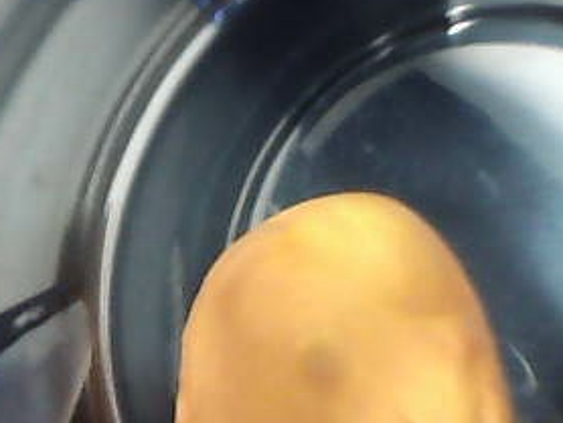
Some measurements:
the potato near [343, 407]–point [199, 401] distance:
25 millimetres.
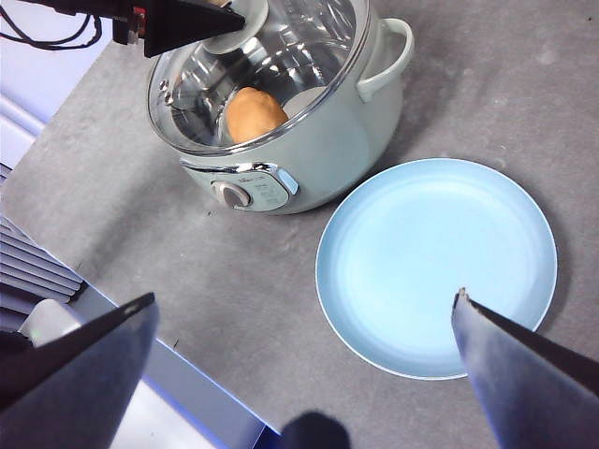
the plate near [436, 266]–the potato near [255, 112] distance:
225 millimetres.
